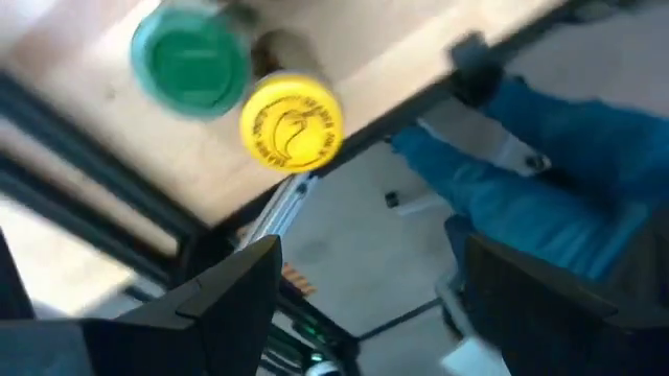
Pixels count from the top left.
Relative to the TCP, is the green-lidded jar located at [190, 61] off to the right? Reply YES or NO. -> NO.
Relative to the TCP, is the yellow-lidded jar located at [291, 121] off to the right? Reply YES or NO. -> NO.
Which way, up or down in the wrist camera picture, should the jaws move so they point straight at the green-lidded jar located at [190, 61]? -> As shown by the wrist cam, the gripper reaches the green-lidded jar located at [190, 61] in aim by moving up.
